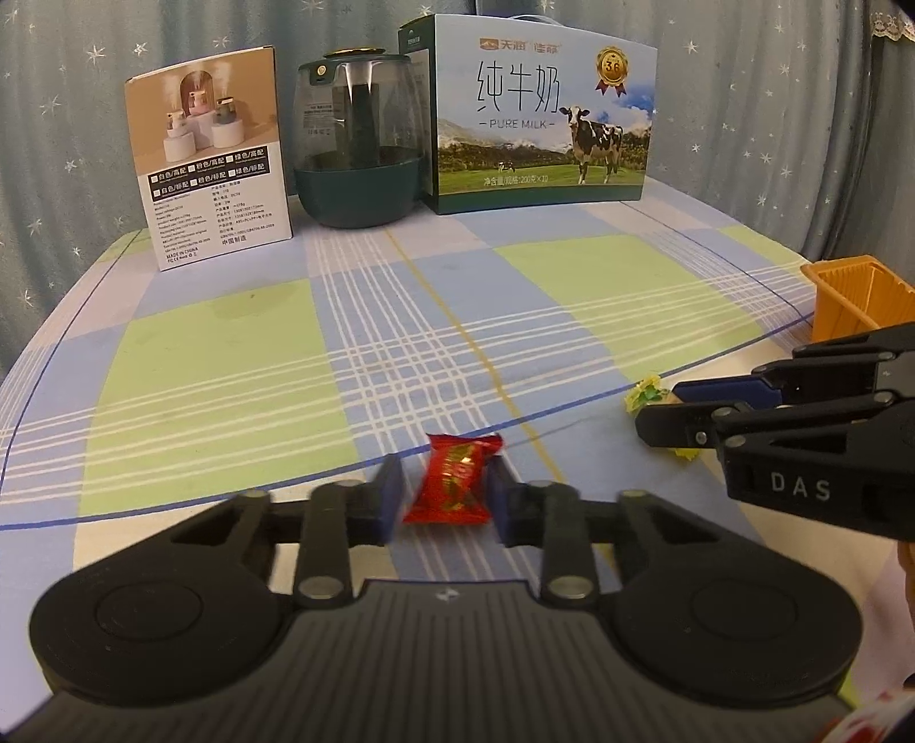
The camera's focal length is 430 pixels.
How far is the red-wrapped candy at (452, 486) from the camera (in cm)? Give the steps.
Physical size: about 3.3 cm
Edges: (445, 525), (461, 437)
Size in pixels = sqrt((461 - 445)^2 + (525 - 437)^2) = 89 px
Distance from the camera = focal length * physical size / size in pixels = 430 * 3.3 / 89 = 15.9 cm
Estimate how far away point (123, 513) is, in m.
0.14
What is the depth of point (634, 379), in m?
0.22
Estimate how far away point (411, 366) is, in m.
0.23
